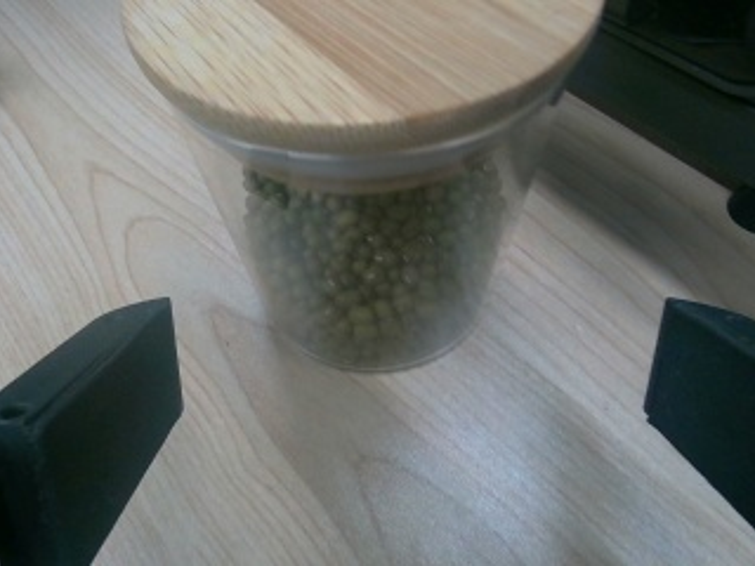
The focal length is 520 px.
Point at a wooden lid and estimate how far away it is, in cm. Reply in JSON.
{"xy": [310, 76], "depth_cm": 5.4}
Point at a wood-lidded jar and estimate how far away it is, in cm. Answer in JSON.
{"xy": [366, 104], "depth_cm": 5.2}
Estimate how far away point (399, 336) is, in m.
0.101
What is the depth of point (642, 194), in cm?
13.5
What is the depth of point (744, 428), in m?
0.063
